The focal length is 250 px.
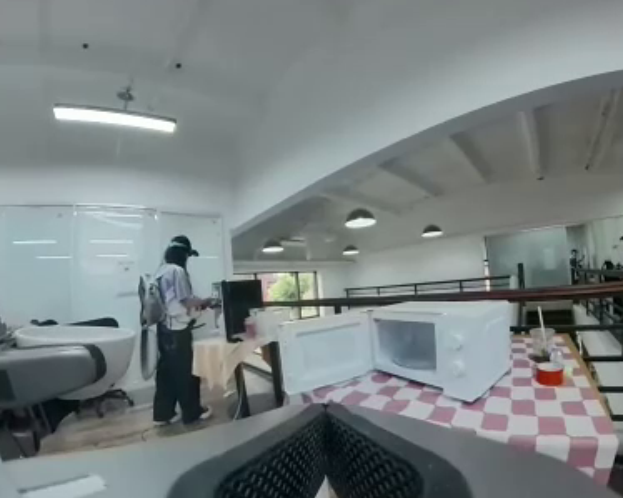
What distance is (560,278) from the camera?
14.737 feet

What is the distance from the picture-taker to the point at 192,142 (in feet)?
12.293

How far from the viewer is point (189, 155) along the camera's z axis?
371.3 centimetres

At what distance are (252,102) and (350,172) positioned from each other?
2.027m

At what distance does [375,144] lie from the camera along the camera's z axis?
1969 millimetres

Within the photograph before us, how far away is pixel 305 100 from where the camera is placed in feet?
8.719

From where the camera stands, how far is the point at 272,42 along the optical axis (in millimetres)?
2412

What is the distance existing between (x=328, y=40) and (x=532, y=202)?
553.5 cm

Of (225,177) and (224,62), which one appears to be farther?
(225,177)

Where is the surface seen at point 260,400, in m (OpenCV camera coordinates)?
(-0.544, 1.552, 2.307)

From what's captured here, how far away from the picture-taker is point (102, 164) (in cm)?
301.4

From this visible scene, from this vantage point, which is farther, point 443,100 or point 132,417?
point 132,417

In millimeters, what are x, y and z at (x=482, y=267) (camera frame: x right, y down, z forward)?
(4309, 394, 5565)

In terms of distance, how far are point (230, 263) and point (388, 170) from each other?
11.940 ft

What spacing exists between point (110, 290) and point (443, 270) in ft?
23.601

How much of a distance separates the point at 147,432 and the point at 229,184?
3.553 meters

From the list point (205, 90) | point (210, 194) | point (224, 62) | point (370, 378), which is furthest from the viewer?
point (210, 194)

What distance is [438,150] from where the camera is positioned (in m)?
4.515

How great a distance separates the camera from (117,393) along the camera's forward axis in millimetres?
2264

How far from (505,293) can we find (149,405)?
11.375 feet

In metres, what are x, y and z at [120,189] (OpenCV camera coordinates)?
(-2.702, -0.896, 3.124)

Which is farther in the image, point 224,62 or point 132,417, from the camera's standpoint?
point 224,62

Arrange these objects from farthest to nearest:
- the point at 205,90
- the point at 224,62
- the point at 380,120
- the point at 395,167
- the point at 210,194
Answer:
1. the point at 395,167
2. the point at 210,194
3. the point at 205,90
4. the point at 224,62
5. the point at 380,120
